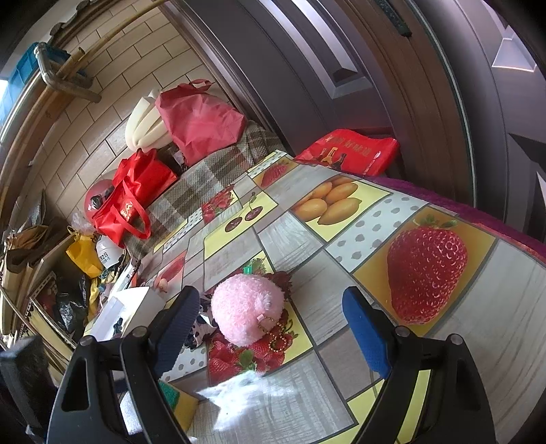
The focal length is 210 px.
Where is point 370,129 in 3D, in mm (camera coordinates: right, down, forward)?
(298, -304, 527)

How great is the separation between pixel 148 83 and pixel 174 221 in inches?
30.77

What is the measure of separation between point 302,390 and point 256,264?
165 mm

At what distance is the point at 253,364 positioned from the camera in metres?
0.15

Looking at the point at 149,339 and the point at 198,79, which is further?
the point at 198,79

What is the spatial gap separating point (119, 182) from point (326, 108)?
0.81 metres

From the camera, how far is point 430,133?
0.23 meters

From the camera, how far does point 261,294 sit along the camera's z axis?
15.6 cm

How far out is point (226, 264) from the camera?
29.9 centimetres

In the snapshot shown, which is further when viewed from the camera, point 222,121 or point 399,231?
point 222,121

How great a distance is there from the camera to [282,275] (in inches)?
8.45

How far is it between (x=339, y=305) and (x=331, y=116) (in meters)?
0.71

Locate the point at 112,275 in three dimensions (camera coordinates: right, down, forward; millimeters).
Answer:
(-742, 208, 766)

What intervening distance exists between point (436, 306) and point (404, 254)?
53 mm

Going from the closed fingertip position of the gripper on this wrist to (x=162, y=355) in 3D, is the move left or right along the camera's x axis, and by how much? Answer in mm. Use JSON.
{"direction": "left", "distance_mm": 47}

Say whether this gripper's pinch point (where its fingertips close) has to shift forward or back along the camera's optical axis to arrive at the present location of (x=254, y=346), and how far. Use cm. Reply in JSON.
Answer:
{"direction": "forward", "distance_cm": 3.4}

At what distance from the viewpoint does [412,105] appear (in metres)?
0.22

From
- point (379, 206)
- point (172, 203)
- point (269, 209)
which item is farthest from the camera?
point (172, 203)

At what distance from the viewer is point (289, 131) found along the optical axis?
2.288 feet

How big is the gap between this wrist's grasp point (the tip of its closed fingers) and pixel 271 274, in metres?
0.10

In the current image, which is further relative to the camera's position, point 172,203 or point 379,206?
point 172,203

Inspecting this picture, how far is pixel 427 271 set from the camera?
11.7 cm

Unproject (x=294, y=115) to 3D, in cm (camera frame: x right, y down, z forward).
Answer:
(8.6, -41.8, 67.7)

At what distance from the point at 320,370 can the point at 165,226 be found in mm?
758

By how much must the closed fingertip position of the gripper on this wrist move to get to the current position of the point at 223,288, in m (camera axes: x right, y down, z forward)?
(-0.043, 0.015, 0.051)

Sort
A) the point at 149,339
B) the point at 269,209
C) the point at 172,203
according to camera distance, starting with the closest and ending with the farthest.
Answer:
the point at 149,339 → the point at 269,209 → the point at 172,203

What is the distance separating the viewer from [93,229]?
78.4 centimetres
